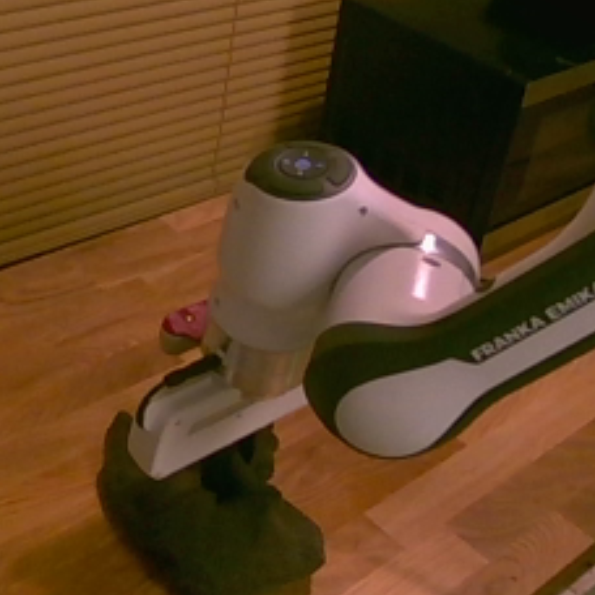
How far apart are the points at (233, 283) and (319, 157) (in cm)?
10.2
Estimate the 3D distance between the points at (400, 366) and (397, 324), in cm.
2.8
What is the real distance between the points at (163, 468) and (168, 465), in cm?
0.4
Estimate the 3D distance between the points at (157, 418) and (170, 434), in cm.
1.5
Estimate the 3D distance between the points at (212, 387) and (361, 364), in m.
0.174
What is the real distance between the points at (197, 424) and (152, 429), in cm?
3.3
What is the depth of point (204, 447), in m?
0.784
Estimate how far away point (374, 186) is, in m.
0.671
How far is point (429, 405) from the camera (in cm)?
59.7
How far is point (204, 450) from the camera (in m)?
0.787
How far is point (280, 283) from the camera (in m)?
0.676
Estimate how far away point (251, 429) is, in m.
0.809
